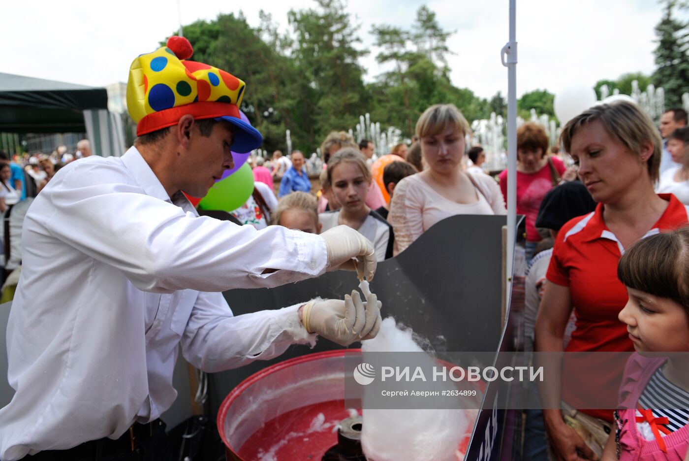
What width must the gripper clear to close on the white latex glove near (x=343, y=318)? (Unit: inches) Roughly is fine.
4 inches.

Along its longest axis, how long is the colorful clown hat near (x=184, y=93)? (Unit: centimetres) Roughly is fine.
30 centimetres.

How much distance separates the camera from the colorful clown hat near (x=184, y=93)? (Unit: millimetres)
1170 millimetres.

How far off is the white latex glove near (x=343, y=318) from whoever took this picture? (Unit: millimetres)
1193 millimetres.

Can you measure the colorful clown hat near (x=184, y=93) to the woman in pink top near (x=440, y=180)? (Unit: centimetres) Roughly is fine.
118 centimetres.

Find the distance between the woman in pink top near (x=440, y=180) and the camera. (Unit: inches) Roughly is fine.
84 inches.

